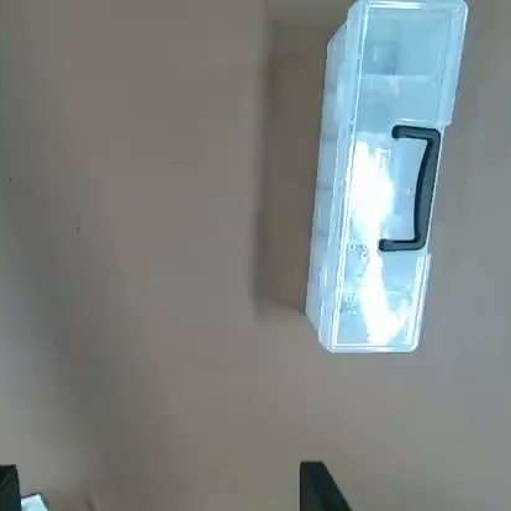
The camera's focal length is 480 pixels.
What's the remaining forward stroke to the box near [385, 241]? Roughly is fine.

Approximately 36 cm

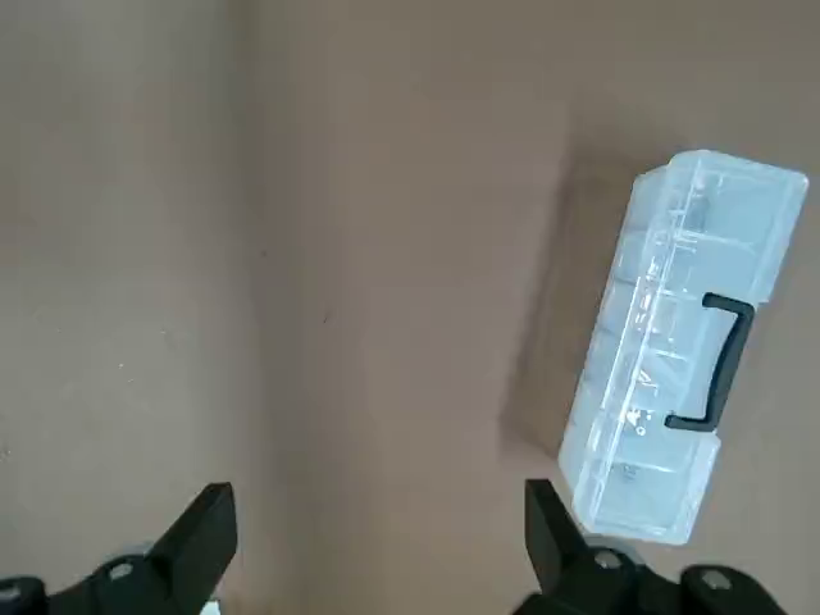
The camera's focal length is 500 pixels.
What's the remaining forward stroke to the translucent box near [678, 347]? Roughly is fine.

Approximately 31 cm

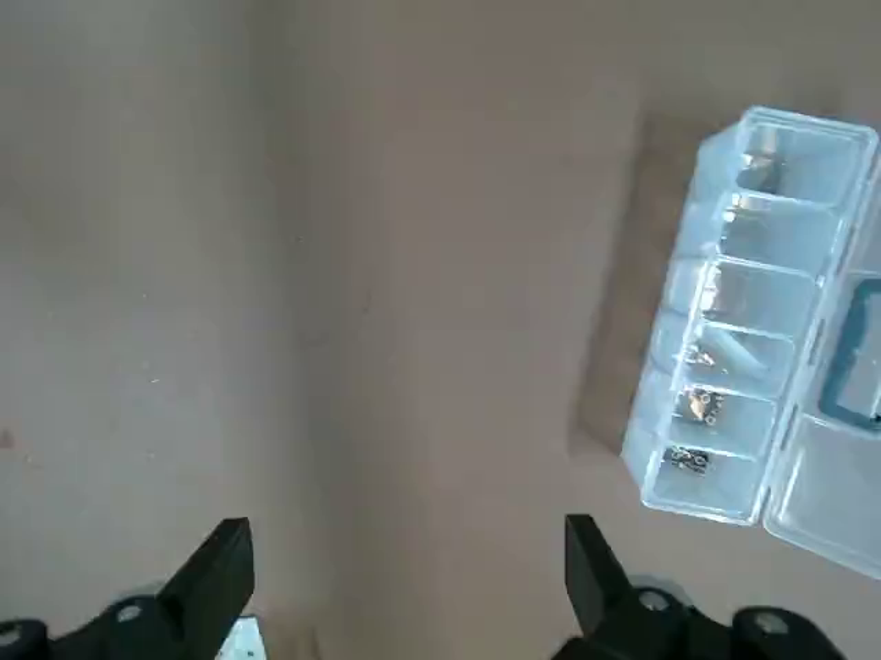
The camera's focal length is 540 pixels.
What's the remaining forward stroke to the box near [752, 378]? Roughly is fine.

Approximately 31 cm

